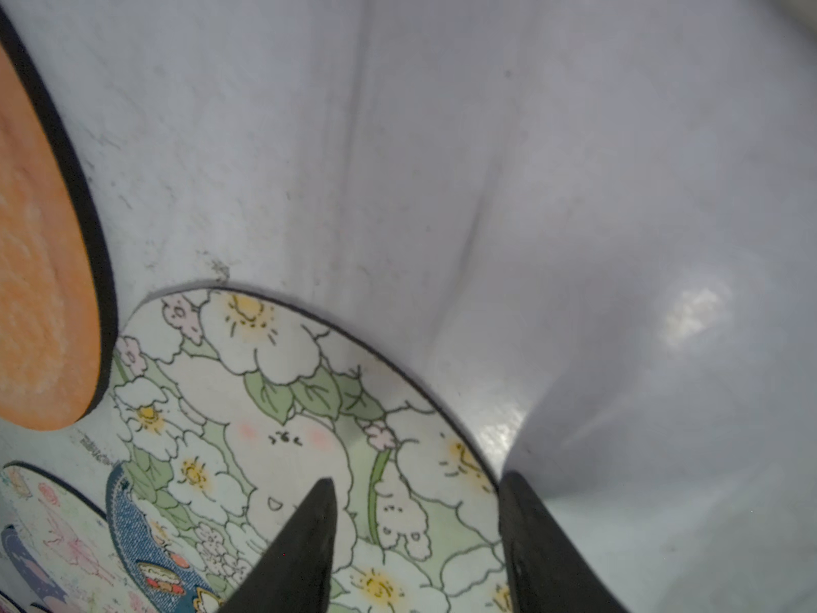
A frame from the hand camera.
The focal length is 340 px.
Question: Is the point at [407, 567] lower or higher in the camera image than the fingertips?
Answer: In the camera image, the point at [407, 567] appears lower than the fingertips.

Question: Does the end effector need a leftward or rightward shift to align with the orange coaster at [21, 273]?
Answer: From what I can see, left.

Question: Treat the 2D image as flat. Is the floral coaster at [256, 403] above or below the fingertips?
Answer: In the 2D image, the floral coaster at [256, 403] is above the fingertips.

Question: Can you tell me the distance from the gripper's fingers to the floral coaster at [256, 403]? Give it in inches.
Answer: That's about 2.2 inches.

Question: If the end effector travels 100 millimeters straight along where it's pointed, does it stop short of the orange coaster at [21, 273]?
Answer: No

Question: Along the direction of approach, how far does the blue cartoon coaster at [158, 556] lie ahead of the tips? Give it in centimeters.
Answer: 4.6 centimeters in the pointing direction.

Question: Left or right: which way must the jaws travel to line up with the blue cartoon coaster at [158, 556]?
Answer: Easy: left.

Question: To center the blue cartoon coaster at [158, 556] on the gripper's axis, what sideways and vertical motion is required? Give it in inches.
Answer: It's 5.6 inches to the left and 4.4 inches down.

